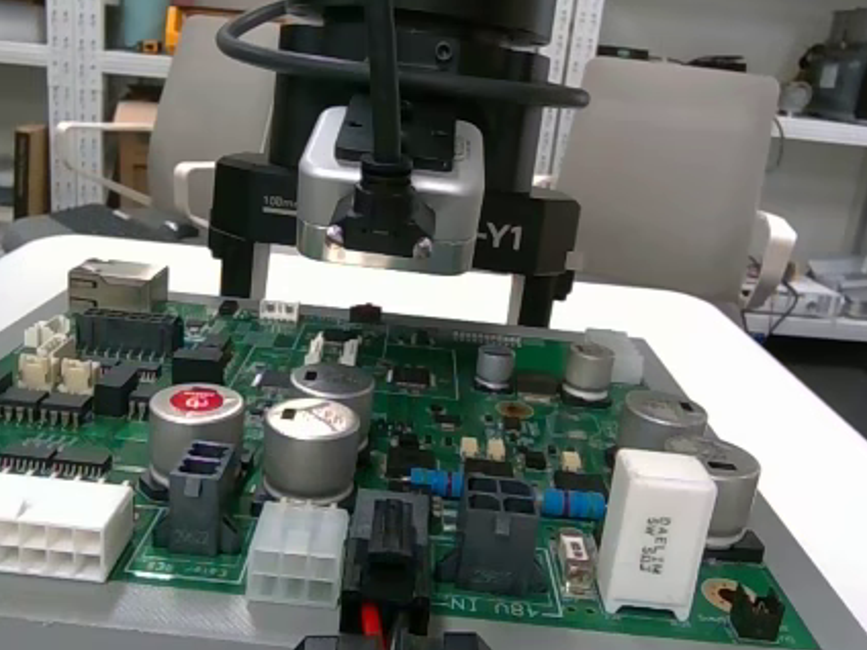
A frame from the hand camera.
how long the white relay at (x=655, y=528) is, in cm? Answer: 2.6 cm
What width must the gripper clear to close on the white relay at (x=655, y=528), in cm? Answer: 1.6 cm
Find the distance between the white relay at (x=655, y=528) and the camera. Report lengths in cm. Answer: 12.7 cm
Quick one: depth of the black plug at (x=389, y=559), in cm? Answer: 12.3 cm
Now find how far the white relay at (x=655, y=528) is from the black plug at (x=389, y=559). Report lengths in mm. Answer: 43 mm
